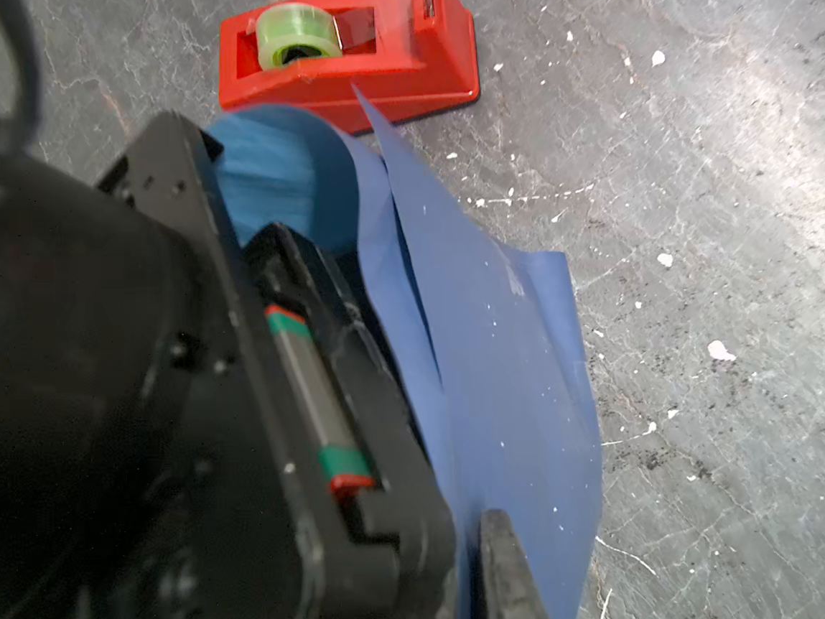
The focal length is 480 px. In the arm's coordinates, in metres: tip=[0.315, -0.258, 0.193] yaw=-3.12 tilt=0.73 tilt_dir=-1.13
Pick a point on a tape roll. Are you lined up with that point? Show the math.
Tape roll: pixel (299, 31)
Spot straight below the gripper: (582, 439)
Error right in the picture ~ -0.136 m
Error up in the picture ~ 0.211 m
Picture right, in the arm's axes = (cos(yaw), sin(yaw)) = (cos(-3.12), sin(-3.12)) = (-1.000, -0.022)
Picture up, in the arm's axes = (-sin(yaw), cos(yaw)) = (0.022, -1.000)
Move = error right * picture right + error up * picture up = -0.136 * (-1.000, -0.022) + 0.211 * (0.022, -1.000) = (0.141, -0.208) m
New position = tip + move = (0.315, -0.258) + (0.141, -0.208) = (0.456, -0.466) m
Distance to move = sqrt(0.141**2 + (-0.208)**2) = 0.251 m
Lined up (within 0.02 m)? 0.251 >= 0.02, so no
